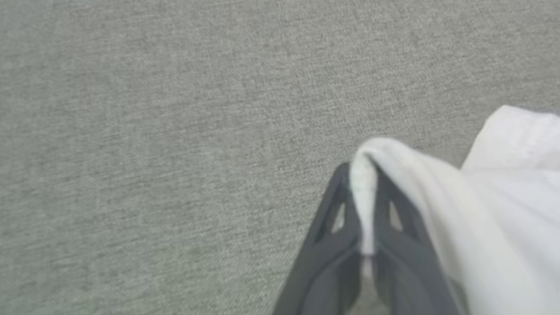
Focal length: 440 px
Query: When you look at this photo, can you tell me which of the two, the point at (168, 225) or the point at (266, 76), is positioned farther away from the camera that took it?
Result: point at (266, 76)
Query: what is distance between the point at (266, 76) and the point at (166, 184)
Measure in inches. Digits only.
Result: 2.2
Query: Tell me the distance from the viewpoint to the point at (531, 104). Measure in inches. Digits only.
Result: 6.1
